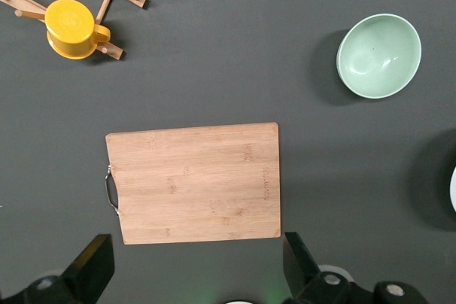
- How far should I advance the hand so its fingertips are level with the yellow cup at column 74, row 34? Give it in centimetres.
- Roughly 28.1 cm.
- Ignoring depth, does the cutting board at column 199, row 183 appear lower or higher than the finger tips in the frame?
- Higher.
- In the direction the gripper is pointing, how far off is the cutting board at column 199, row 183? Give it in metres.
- Roughly 0.409 m.
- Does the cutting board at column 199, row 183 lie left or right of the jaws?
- Left.
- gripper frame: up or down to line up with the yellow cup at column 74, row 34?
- Up.
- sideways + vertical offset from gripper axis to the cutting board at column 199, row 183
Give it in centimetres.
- Left 2.7 cm and down 5.7 cm.
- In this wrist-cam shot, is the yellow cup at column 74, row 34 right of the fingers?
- No.
